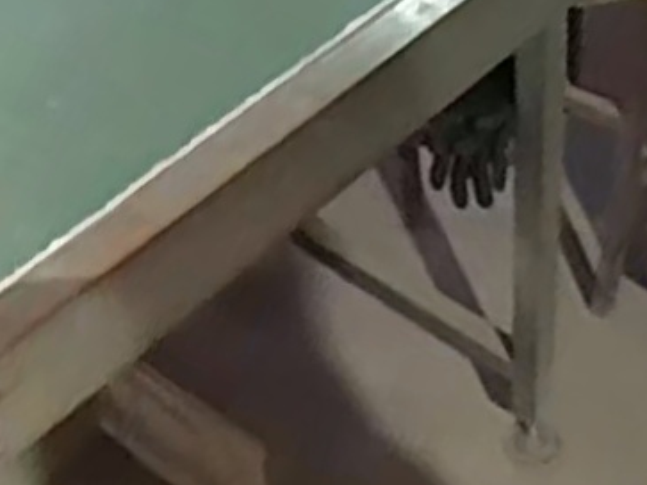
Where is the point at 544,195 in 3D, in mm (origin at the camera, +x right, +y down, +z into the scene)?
(264, -57, 1531)

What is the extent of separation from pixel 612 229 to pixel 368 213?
0.390m

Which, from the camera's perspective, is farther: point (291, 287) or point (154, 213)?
point (291, 287)

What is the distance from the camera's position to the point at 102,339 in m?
0.953

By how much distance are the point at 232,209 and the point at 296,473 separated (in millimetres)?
793

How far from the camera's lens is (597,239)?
2051mm

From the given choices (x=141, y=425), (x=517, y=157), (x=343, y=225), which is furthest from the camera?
(x=343, y=225)

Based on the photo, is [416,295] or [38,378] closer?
[38,378]

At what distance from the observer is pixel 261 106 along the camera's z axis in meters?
1.021

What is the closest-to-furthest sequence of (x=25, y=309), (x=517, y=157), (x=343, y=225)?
(x=25, y=309) → (x=517, y=157) → (x=343, y=225)

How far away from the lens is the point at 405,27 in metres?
1.166

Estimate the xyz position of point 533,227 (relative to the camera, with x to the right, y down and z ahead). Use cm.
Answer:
(25.4, -1.9, 154.9)

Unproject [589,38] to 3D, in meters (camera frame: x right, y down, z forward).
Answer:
(0.327, -0.251, 1.569)

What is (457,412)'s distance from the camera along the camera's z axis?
6.623ft

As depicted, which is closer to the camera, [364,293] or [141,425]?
[141,425]

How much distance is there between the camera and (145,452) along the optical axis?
1.920 metres

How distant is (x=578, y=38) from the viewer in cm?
157.9

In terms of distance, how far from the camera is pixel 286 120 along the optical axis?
1021 mm

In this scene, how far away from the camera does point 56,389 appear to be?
3.072ft

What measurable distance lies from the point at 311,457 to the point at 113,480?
0.369 m

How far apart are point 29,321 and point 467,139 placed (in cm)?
65.4

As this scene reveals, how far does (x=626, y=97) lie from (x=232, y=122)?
2.557 feet

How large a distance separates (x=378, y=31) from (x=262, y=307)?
0.884 metres
